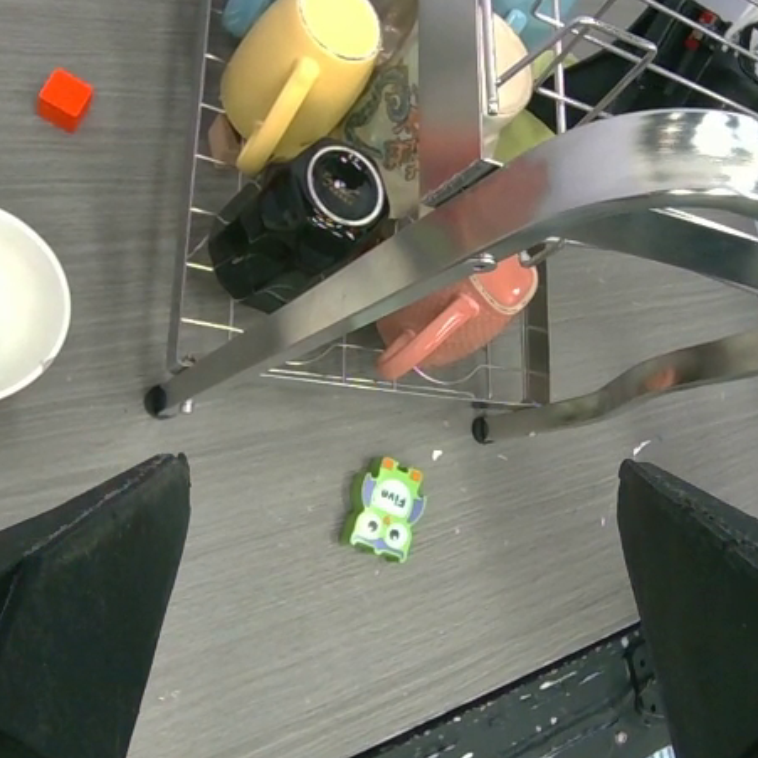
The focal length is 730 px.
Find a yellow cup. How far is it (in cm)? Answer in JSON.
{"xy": [301, 63], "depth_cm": 42.3}
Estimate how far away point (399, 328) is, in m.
0.50
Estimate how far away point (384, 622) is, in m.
0.54
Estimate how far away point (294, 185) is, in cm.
38.6
